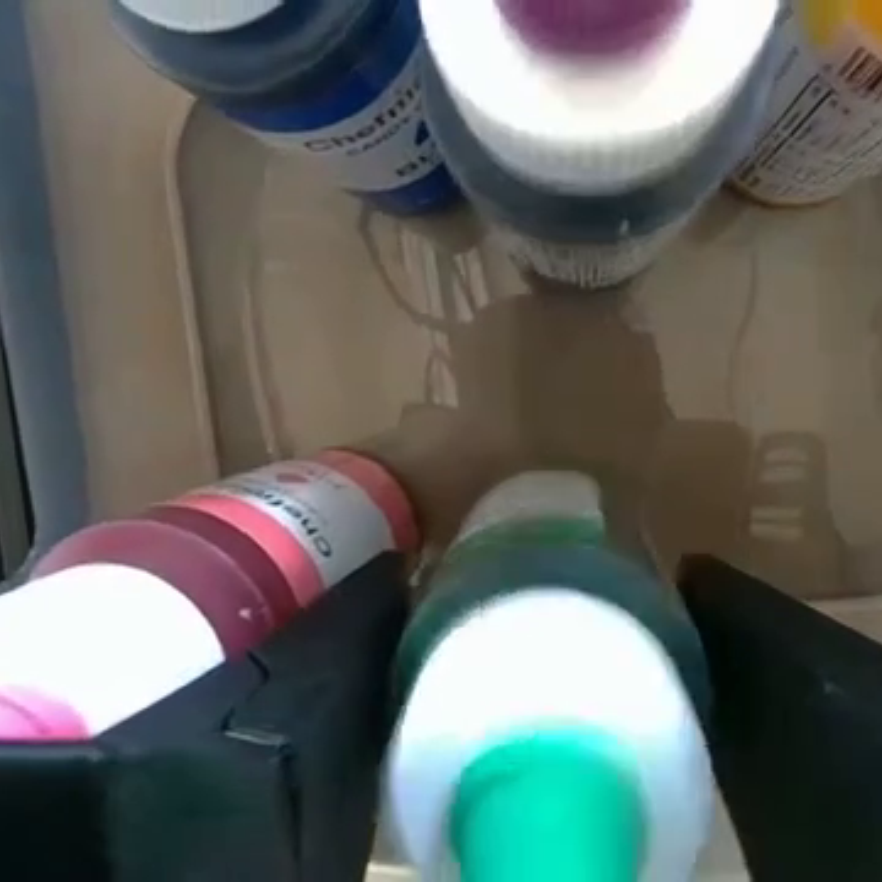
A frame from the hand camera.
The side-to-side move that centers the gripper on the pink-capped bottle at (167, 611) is 4.4cm left.
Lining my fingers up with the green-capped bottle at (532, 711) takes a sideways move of 0.5cm left.
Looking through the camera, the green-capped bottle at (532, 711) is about 6.2cm away.
